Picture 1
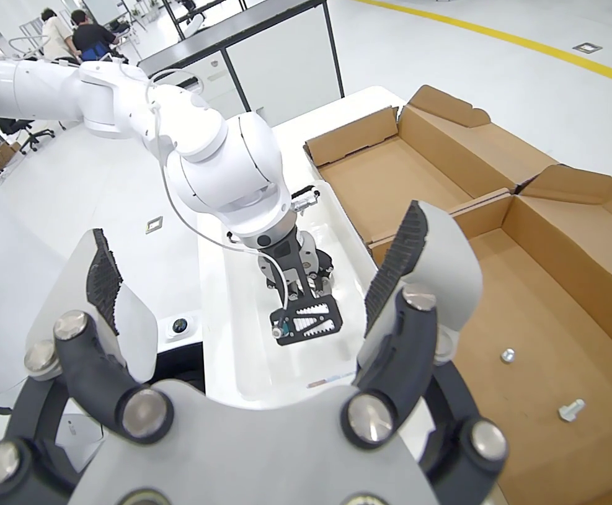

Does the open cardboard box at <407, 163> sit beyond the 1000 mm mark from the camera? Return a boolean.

false

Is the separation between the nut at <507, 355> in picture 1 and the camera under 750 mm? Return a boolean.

true

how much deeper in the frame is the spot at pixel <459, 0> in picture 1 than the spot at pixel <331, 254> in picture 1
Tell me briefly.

2198 mm more distance.

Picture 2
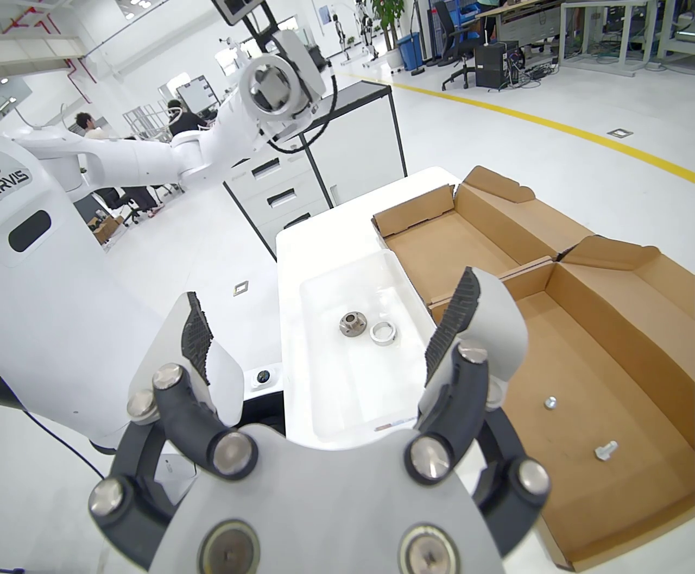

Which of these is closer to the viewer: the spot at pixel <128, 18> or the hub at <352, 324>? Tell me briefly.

The hub at <352, 324>, by the look of it.

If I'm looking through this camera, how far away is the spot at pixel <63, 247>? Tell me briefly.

329 mm from the camera.

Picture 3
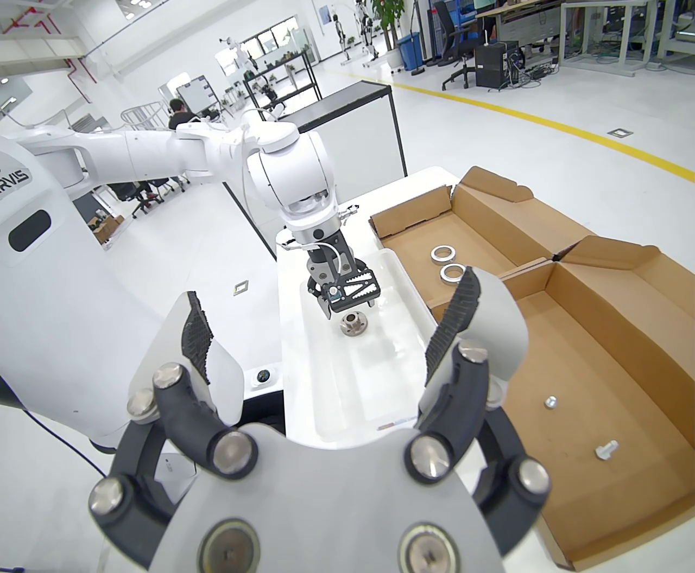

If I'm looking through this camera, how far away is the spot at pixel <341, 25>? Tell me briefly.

Roughly 5051 mm from the viewpoint.

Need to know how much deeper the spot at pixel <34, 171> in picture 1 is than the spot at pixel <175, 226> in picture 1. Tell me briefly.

That's about 1493 mm.

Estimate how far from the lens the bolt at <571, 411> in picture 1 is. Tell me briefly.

Around 335 mm.

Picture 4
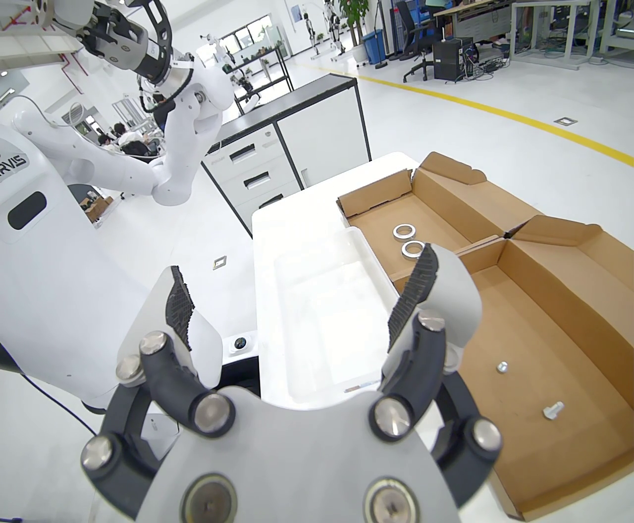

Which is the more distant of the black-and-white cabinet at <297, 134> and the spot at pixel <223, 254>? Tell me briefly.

My answer is the spot at pixel <223, 254>.

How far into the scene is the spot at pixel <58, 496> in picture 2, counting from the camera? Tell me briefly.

The depth is 1350 mm.

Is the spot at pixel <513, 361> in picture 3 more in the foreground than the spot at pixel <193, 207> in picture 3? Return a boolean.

true

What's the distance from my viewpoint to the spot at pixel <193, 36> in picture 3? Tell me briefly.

4737 mm, roughly.

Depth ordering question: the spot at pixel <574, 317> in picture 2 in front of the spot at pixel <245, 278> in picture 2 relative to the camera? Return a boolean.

true

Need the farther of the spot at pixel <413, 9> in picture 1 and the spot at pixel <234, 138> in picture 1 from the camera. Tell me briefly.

The spot at pixel <413, 9> in picture 1 is the farther one.

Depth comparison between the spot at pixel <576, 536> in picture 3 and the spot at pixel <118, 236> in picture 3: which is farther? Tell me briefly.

The spot at pixel <118, 236> in picture 3 is deeper.

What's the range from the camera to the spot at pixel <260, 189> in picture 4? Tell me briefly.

1164 mm.

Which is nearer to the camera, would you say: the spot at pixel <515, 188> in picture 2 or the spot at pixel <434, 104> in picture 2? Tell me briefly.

The spot at pixel <515, 188> in picture 2 is nearer the lens.

